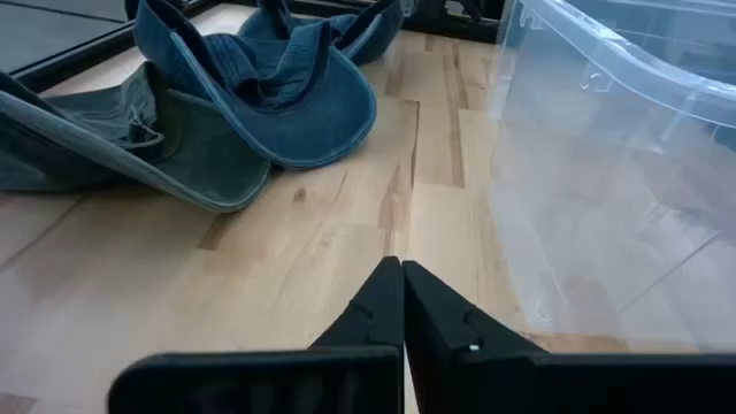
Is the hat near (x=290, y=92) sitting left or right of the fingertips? The side of the gripper that the hat near (x=290, y=92) is on is the left.
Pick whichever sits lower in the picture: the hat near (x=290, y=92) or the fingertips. In the picture, the fingertips appear lower than the hat near (x=290, y=92).
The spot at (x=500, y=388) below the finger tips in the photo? Yes.
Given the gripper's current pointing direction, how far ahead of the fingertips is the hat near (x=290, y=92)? Along the gripper's pointing direction, the hat near (x=290, y=92) lies ahead of the fingertips by 112 mm.
